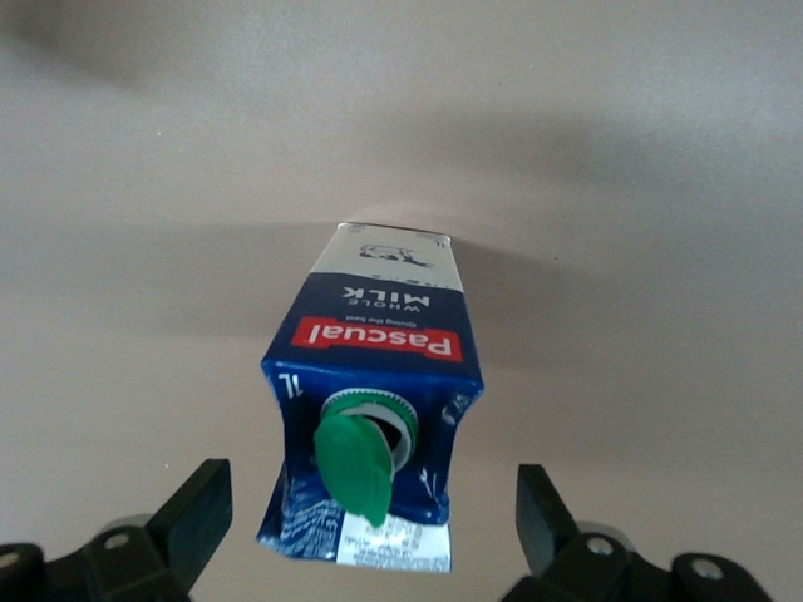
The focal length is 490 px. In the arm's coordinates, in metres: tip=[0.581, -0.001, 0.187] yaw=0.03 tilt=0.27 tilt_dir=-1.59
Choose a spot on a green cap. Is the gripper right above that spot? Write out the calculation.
Green cap: pixel (358, 464)
Where the gripper would land: (393, 299)
Gap right in the picture: about -0.002 m
Gap up in the picture: about 0.025 m (measured parallel to the ground, though from here the point appears below the landing spot)
Picture right, in the arm's axes = (cos(yaw), sin(yaw)) = (cos(0.03), sin(0.03)) = (1.000, 0.030)
Picture up, in the arm's axes = (-sin(yaw), cos(yaw)) = (-0.030, 1.000)
Move = gap right * picture right + gap up * picture up = -0.002 * (1.000, 0.030) + 0.025 * (-0.030, 1.000) = (-0.003, 0.025) m
Target = tip + move = (0.581, -0.001) + (-0.003, 0.025) = (0.578, 0.024) m
Distance to move = sqrt((-0.003)^2 + 0.025^2) = 0.025 m
Lined up (within 0.02 m)? 0.025 >= 0.02, so no
